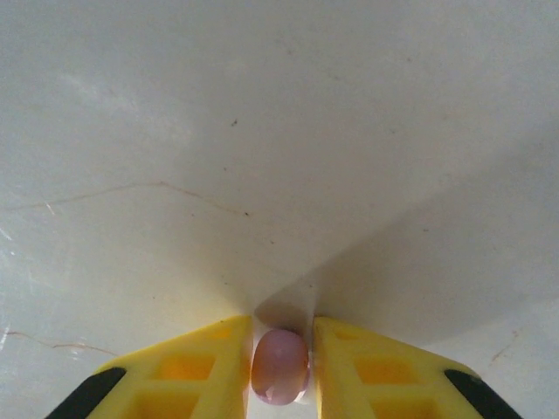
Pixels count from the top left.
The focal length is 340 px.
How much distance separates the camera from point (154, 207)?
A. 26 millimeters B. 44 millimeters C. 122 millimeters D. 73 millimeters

D.

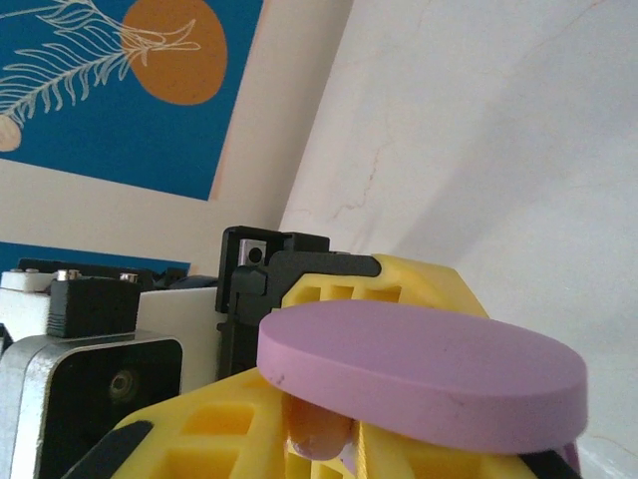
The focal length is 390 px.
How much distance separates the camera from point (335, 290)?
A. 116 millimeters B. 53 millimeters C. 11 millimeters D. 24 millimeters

A.

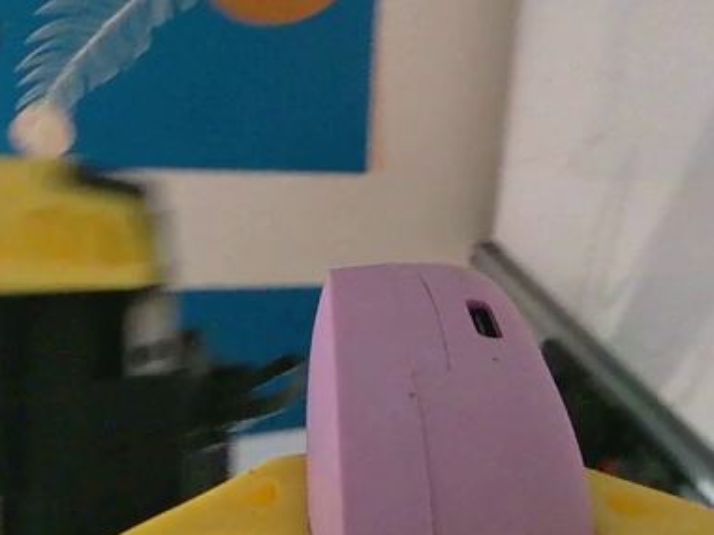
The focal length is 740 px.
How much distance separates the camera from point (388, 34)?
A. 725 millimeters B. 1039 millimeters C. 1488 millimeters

A.

